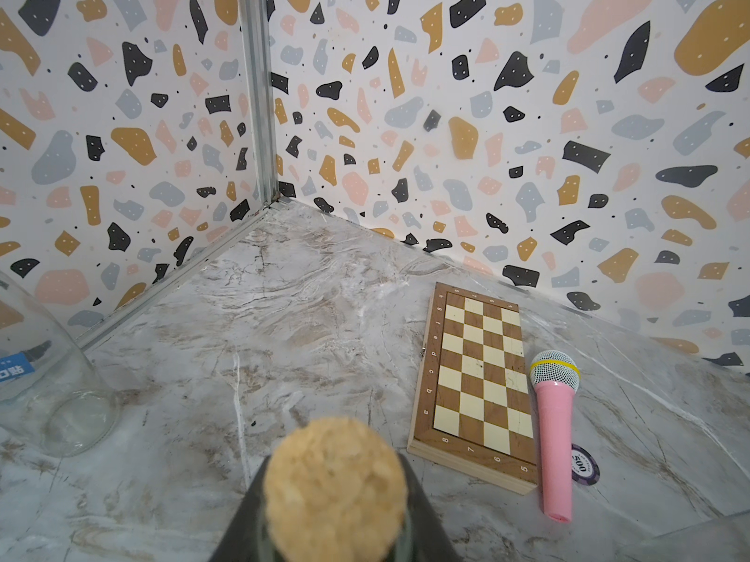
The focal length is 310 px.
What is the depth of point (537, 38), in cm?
38.3
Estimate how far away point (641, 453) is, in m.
0.36
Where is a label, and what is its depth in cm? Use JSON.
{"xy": [9, 367], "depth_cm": 22.7}
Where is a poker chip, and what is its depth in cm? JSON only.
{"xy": [584, 467], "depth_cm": 34.0}
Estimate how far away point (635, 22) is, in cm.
33.9
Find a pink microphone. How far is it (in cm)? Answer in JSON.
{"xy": [553, 369], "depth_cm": 36.9}
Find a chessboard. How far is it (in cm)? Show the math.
Pixel: (471, 420)
Edge pixels: (419, 379), (528, 396)
Span in the image = sqrt((528 - 419)^2 + (396 - 379)^2) = 110 px
True span ≈ 12.5 cm
Distance from the camera = focal length * true span / span in the image = 310 * 12.5 / 110 = 35.2 cm
